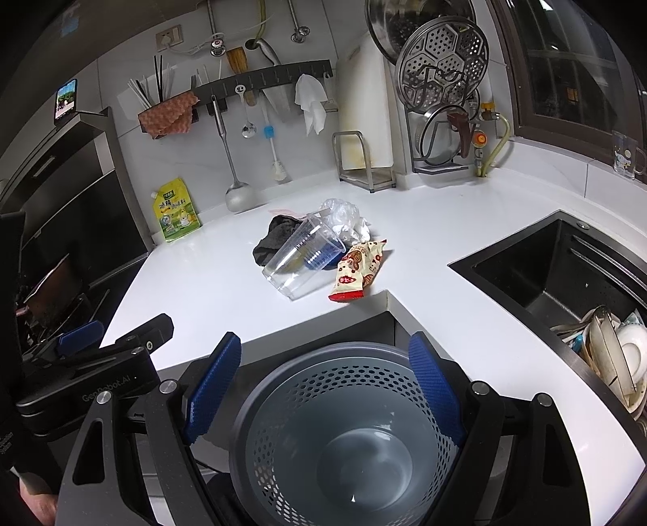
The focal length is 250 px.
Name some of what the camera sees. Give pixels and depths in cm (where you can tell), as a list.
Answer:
- black sink [566,266]
- clear plastic cup [301,259]
- snack wrapper [358,268]: 30.8 cm
- dark crumpled rag [277,239]
- grey perforated bin [344,436]: 41.1 cm

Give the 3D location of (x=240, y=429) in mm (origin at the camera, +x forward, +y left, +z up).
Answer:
(242, 100, -181)

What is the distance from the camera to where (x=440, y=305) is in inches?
10.06

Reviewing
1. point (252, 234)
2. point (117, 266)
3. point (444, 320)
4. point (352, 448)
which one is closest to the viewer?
point (444, 320)

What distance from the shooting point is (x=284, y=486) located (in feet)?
0.85

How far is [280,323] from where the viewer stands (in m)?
0.28

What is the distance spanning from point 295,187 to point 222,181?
242 millimetres

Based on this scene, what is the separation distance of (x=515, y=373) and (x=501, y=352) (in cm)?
2.7

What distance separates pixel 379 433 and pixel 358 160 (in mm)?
662

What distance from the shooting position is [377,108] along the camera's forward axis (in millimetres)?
479

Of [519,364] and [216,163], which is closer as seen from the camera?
[519,364]

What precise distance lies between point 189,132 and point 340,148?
487 millimetres

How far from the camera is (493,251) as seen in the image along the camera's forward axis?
12.45 inches

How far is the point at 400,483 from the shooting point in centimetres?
29.7

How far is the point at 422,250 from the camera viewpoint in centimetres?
35.6

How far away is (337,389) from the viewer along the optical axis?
353mm

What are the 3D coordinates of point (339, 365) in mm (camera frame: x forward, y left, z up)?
(326, -19, -121)

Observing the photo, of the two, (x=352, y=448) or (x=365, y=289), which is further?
(x=352, y=448)
